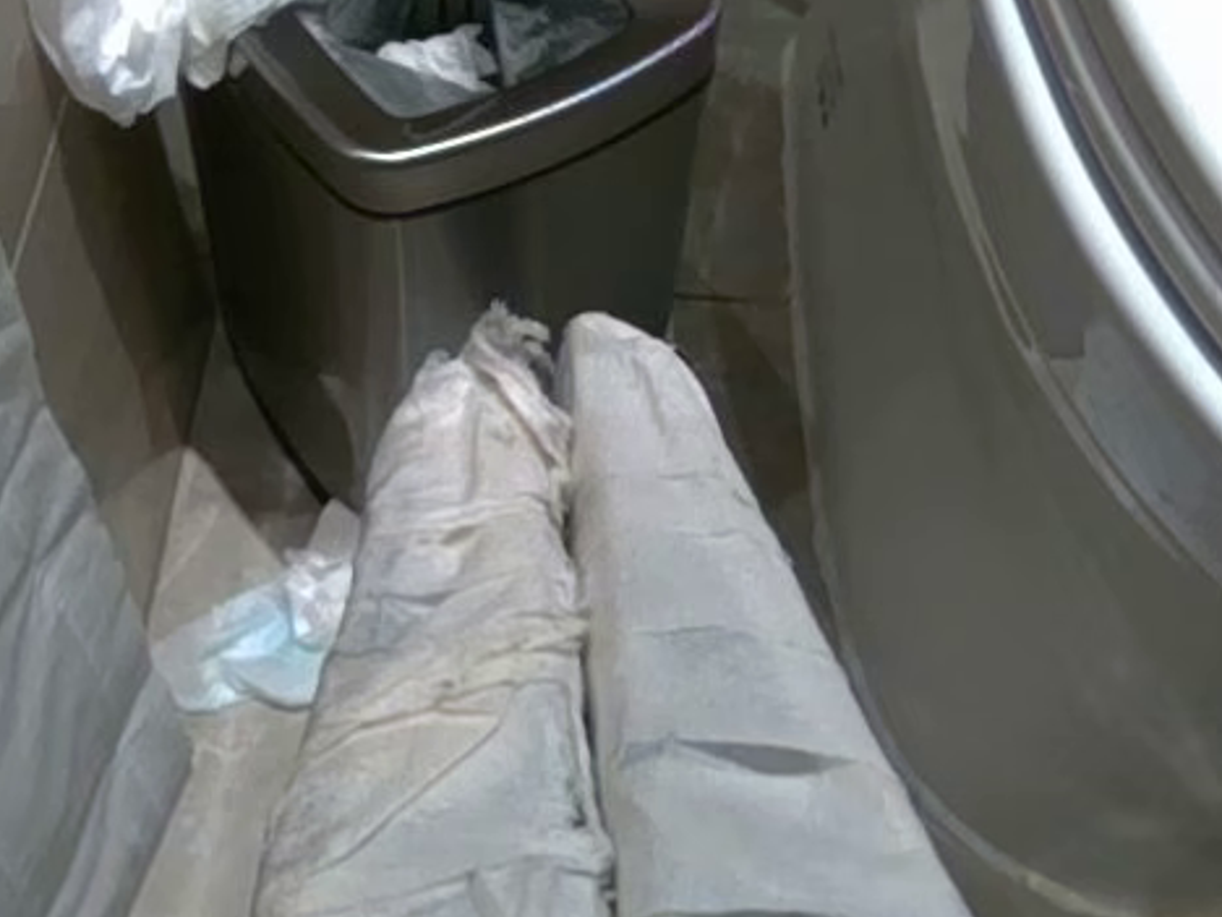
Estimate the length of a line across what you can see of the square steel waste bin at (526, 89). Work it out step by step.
Real span: about 22.0 cm
Edges: (196, 166), (715, 46)
Apparent span = sqrt((715 - 196)^2 + (166 - 46)^2) = 533 px
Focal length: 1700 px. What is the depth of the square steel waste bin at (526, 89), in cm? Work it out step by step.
Distance from the camera = focal length * real span / apparent span = 1700 * 22.0 / 533 = 70.2 cm
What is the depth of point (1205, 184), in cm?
38.8
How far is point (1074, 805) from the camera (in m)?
0.66
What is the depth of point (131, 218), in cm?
76.0
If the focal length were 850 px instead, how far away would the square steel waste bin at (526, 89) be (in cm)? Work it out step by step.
Distance from the camera = focal length * real span / apparent span = 850 * 22.0 / 533 = 35.1 cm
